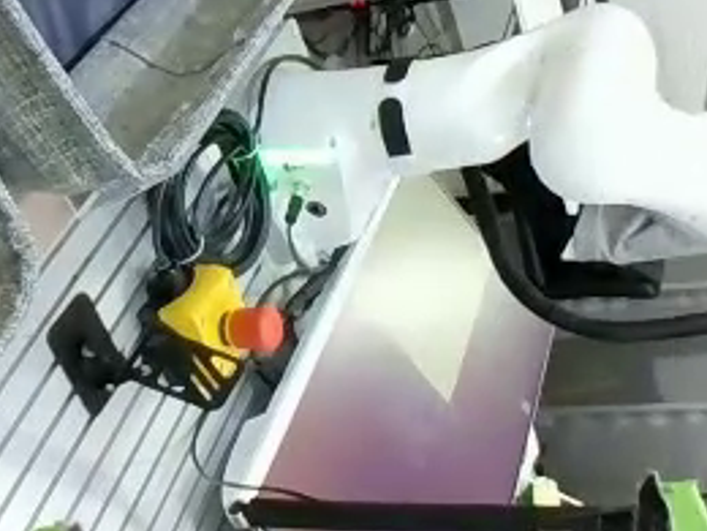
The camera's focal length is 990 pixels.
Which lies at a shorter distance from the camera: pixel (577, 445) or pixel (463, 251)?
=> Pixel (463, 251), by the look of it.
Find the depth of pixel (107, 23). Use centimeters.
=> 56.0 centimetres, roughly.
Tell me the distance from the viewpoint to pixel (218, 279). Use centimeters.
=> 83.3 centimetres, roughly.
